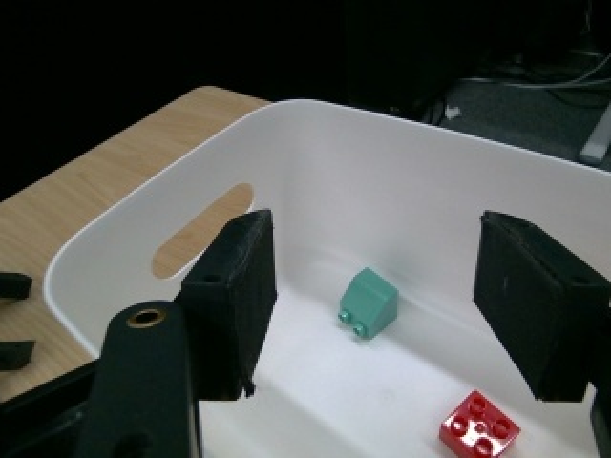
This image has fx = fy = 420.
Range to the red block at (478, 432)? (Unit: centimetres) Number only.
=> 22.1
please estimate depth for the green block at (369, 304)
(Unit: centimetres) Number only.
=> 28.6
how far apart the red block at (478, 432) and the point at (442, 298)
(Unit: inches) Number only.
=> 3.8
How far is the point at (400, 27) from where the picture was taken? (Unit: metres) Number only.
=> 1.373
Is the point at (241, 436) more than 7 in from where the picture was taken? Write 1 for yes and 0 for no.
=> 1
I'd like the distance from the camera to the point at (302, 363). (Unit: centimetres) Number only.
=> 29.3
